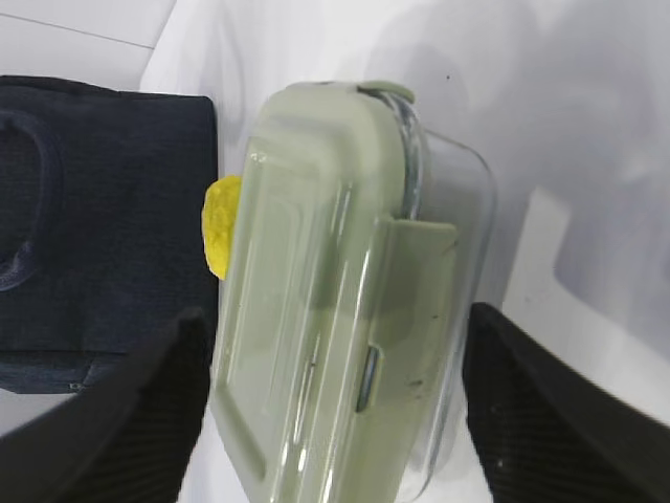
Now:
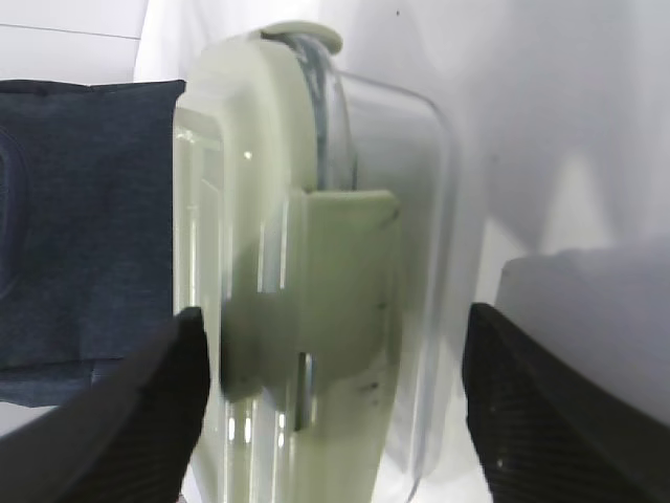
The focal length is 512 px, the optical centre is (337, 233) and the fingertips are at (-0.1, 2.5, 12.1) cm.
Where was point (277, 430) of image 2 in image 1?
[341, 408]
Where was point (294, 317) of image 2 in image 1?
[370, 318]
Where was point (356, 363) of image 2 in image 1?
[409, 361]
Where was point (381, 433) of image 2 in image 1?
[417, 425]
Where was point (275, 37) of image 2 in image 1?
[368, 91]
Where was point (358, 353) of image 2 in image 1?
[412, 354]
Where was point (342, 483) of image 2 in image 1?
[385, 462]
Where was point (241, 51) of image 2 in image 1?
[340, 101]
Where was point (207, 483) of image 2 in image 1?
[251, 465]
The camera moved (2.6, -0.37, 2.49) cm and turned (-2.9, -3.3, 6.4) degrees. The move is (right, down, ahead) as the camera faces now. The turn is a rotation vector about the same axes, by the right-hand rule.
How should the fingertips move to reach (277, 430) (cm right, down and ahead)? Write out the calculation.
In image 1: (341, 408)
Lens distortion: small
Without the rotation = (341, 408) rotated by (2.9, 3.3, -6.4) degrees = (388, 377)
Parallax in x = 388 - 277 = 111 px
Pixels from centre = 388 - 337 = 51 px
Depth = (focal length * move right - pixels from centre * move ahead) / parallax = (512 * 2.6 - 51 * 2.49) / 111 = (1331.2 - 126.99) / 111 = 1204.21 / 111 = 10.8 cm
Right of the camera = (x - centre x) * depth / focal length = (277 - 337) * 10.8 / 512 = -1.3 cm
Down from the camera = (y - centre y) * depth / focal length = (430 - 233) * 10.8 / 512 = 4.2 cm
Offset = (right, down, depth) - fingertips = (-1.3, 4.2, 10.8) - (-0.1, 2.5, 12.1) = (-1.2, 1.7, -1.3) cm
Would closing now pinch that exact spot? yes
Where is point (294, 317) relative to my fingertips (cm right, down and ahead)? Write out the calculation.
In image 1: (370, 318)
Lens distortion: small
Without the rotation = (370, 318) rotated by (2.9, 3.3, -6.4) degrees = (407, 286)
Parallax in x = 407 - 294 = 113 px
Pixels from centre = 407 - 337 = 70 px
Depth = (focal length * move right - pixels from centre * move ahead) / parallax = (512 * 2.6 - 70 * 2.49) / 113 = (1331.2 - 174.3) / 113 = 1156.9 / 113 = 10.2 cm
Right of the camera = (x - centre x) * depth / focal length = (294 - 337) * 10.2 / 512 = -0.9 cm
Down from the camera = (y - centre y) * depth / focal length = (317 - 233) * 10.2 / 512 = 1.7 cm
Offset = (right, down, depth) - fingertips = (-0.9, 1.7, 10.2) - (-0.1, 2.5, 12.1) = (-0.8, -0.8, -1.9) cm
Would closing now pinch that exact spot? maybe
